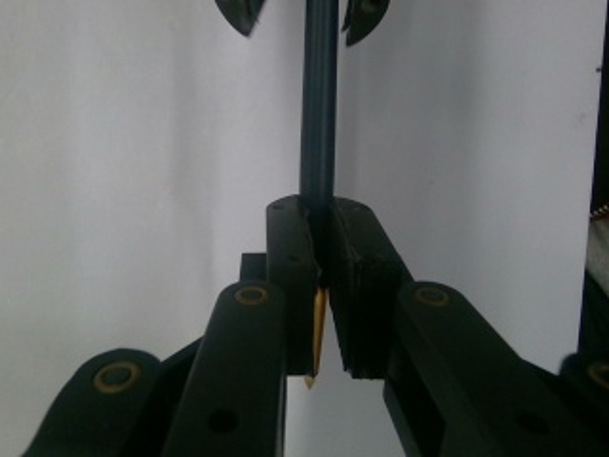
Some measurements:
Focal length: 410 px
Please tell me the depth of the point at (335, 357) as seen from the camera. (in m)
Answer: 0.179 metres
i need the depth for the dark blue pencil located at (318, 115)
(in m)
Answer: 0.084 metres
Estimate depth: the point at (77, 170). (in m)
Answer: 0.160 metres
